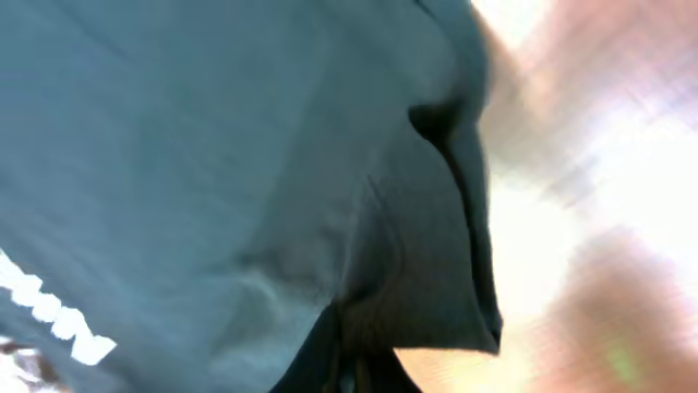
Compare point 456,139 with point 62,373: which one is closer to the camera? It looks like point 456,139 is nearer.
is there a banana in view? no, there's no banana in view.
State how much farther from the camera the dark fabric at 218,164 is than point 492,192. Estimated 55 millimetres.
Estimate the camera's range to point 196,154. 213 millimetres, roughly.
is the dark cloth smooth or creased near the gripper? creased and bunched up
The dark fabric at 218,164 and point 492,192: distance? 153 millimetres or so.
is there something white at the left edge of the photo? yes, there's a bumpy white strip at the lower left.
